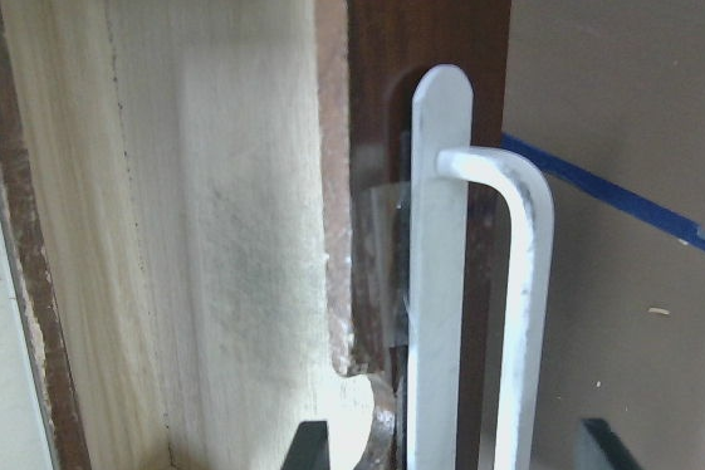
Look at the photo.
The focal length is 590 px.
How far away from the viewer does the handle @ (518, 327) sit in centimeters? 15.9 centimeters
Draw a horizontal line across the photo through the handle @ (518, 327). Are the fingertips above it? No
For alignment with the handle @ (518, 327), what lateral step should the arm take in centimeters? Right: 1.8 centimeters
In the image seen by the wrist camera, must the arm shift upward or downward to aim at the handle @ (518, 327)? Up
